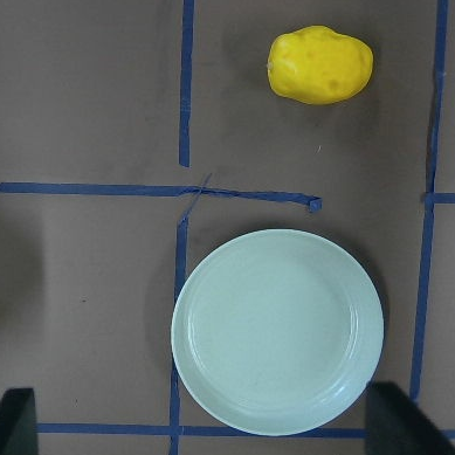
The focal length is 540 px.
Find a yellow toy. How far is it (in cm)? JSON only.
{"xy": [319, 64], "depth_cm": 45.1}
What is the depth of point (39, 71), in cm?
50.4
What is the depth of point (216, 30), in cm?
50.2
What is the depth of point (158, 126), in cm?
51.0
